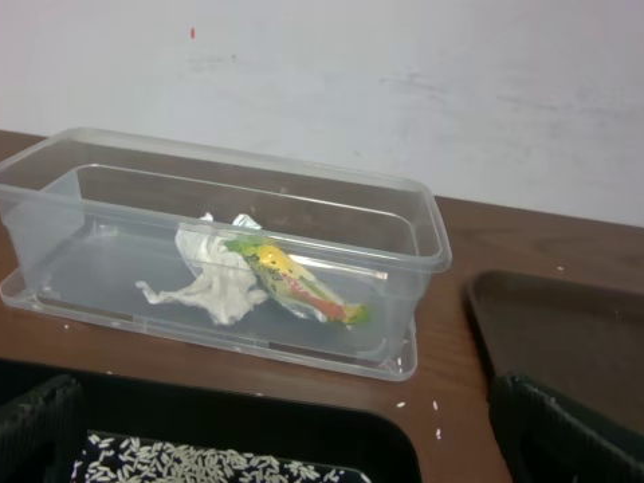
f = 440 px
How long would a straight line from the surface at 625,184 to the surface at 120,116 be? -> 69.0 cm
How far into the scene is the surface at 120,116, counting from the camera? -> 57.6 cm
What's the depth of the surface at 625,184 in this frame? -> 61.4 cm
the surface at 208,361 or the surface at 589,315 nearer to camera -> the surface at 208,361
